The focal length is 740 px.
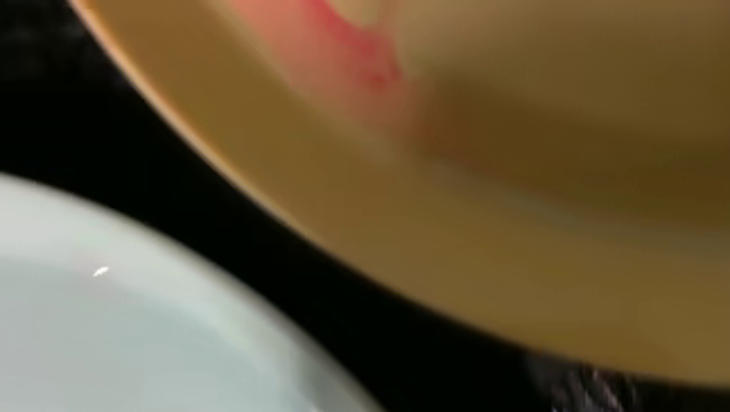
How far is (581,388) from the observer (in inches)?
4.29

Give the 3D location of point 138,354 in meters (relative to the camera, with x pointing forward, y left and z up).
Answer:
(0.114, 0.034, -0.023)

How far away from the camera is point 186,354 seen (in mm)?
112

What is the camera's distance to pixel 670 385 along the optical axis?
0.106 meters

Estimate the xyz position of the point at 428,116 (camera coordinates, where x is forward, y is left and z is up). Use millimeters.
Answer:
(104, -9, 12)

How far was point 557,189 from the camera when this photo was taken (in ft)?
0.330

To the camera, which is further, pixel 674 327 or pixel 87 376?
pixel 87 376

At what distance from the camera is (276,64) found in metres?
0.105

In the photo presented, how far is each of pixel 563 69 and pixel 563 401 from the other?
0.164 feet

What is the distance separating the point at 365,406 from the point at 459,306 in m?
0.021

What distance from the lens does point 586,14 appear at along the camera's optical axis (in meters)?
0.097

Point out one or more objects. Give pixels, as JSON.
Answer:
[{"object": "black tray", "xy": [489, 354]}]

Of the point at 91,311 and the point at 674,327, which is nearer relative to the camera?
the point at 674,327

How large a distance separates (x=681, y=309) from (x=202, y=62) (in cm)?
7.0

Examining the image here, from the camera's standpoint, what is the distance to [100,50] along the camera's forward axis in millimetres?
116

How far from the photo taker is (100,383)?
116 mm

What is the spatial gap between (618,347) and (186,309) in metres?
0.060
